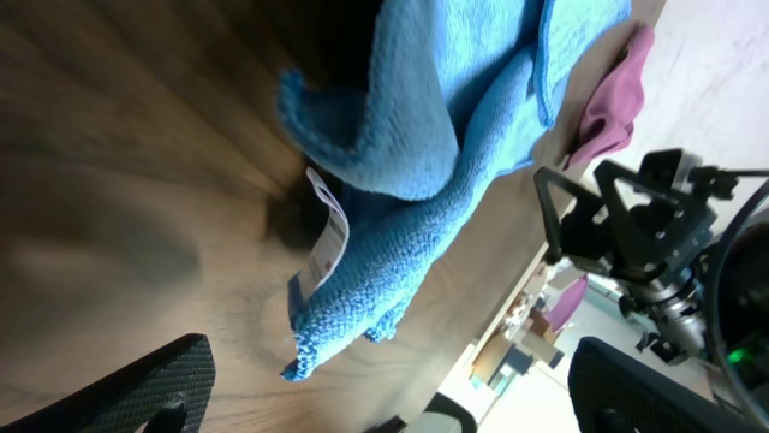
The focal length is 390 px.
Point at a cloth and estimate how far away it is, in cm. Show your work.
Pixel: (615, 104)
Edges: (596, 155), (643, 23)
Apparent size = √((643 - 596)² + (155 - 23)²) = 140 px
Actual size ≈ 18.2 cm
Distance = focal length · actual size / apparent size = 390 · 18.2 / 140 = 50.7 cm
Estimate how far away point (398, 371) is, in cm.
44.3
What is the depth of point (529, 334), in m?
1.852
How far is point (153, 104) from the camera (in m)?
0.077
